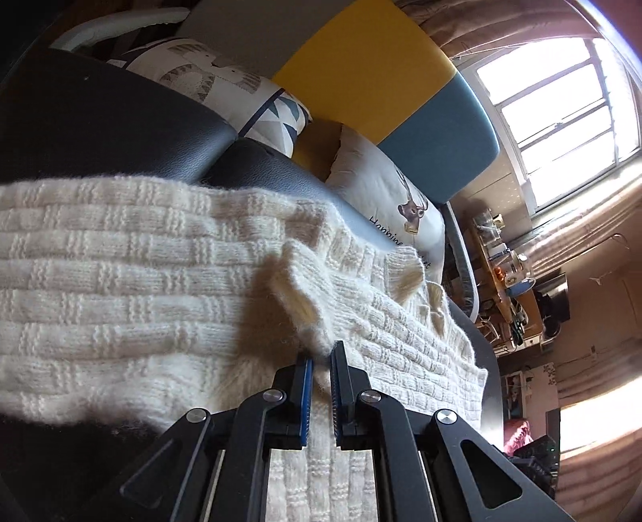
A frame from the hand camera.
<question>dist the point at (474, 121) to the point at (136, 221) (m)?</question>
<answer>0.927 metres.</answer>
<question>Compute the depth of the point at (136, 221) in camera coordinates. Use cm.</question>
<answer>9.8 centimetres.</answer>
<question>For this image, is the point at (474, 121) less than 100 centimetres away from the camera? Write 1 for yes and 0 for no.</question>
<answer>1</answer>
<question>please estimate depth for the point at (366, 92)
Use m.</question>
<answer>0.534 metres.</answer>
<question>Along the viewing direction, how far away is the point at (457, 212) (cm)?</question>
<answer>117.4 centimetres.</answer>
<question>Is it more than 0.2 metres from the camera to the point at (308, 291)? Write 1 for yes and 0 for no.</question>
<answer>0</answer>
